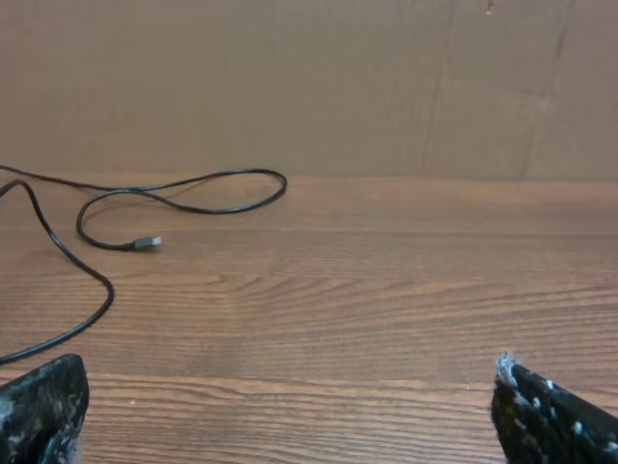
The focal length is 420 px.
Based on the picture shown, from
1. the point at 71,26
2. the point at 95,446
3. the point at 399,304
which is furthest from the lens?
the point at 71,26

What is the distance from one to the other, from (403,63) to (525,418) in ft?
1.76

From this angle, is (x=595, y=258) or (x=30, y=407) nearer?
(x=30, y=407)

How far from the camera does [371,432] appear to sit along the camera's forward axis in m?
0.26

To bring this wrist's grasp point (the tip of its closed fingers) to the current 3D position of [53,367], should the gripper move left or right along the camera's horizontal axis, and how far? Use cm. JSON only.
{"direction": "left", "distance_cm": 4.7}

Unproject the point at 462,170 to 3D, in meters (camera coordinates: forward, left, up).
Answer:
(0.620, -0.225, 0.090)

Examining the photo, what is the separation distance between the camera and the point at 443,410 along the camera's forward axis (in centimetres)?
27.9

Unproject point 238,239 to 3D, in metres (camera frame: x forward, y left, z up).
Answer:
(0.458, 0.077, -0.008)

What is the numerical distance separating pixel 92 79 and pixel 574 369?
630 millimetres

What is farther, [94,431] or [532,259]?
[532,259]

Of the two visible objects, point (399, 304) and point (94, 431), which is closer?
point (94, 431)

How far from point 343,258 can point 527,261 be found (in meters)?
0.19

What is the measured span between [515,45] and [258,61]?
12.98 inches

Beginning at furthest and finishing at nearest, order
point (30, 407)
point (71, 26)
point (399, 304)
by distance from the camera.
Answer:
point (71, 26), point (399, 304), point (30, 407)

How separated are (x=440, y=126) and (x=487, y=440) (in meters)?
0.43

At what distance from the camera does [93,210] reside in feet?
1.66

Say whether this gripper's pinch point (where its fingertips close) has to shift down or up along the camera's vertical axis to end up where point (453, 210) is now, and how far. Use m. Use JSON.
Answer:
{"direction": "up", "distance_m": 0.060}

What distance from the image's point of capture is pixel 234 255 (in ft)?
1.41

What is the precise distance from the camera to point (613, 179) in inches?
24.39

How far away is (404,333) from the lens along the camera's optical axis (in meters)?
0.34

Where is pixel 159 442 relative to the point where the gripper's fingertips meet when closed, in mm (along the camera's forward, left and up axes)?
(157, 88, -95)

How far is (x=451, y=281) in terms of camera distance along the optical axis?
15.80 inches

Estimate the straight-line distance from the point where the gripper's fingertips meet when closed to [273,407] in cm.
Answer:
20.0

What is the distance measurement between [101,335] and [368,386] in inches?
8.35

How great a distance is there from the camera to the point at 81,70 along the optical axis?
0.55m

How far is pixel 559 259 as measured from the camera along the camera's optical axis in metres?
0.44

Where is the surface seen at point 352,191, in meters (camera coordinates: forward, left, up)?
(0.569, -0.058, 0.055)
